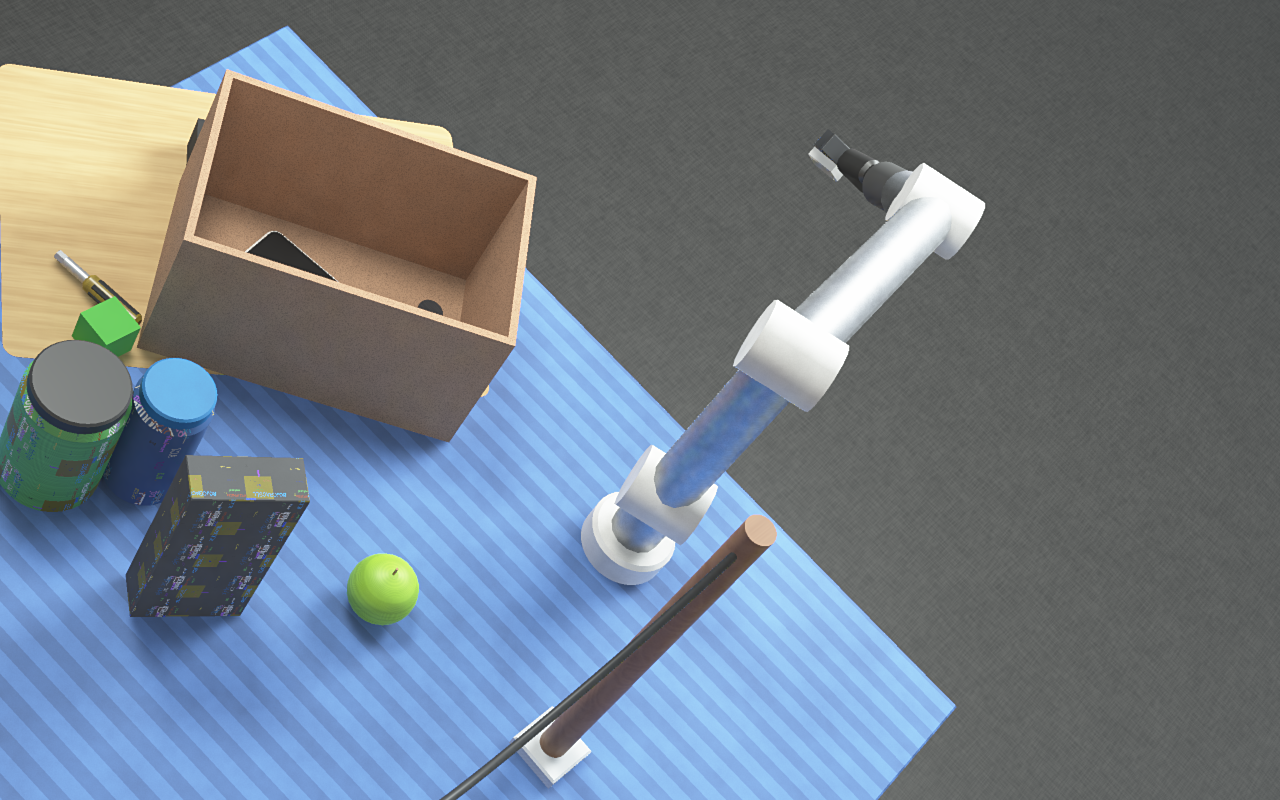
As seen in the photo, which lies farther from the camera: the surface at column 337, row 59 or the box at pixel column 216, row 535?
The surface at column 337, row 59.
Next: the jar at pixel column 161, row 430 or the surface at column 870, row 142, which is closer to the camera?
The jar at pixel column 161, row 430.
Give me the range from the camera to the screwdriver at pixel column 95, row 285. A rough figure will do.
Roughly 6 ft.
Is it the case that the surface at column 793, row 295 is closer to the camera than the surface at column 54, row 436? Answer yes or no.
No.
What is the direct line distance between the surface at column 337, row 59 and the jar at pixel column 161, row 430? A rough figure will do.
Roughly 5 ft.
